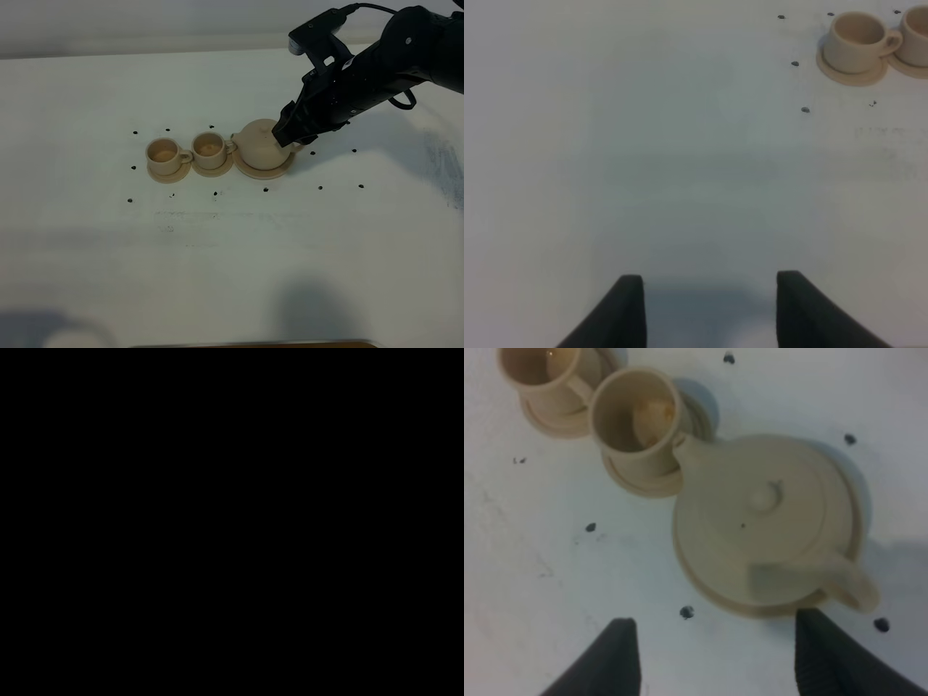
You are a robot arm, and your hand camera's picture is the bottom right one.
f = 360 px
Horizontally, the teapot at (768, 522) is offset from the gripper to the right.
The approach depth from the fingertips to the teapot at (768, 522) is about 5.9 centimeters.
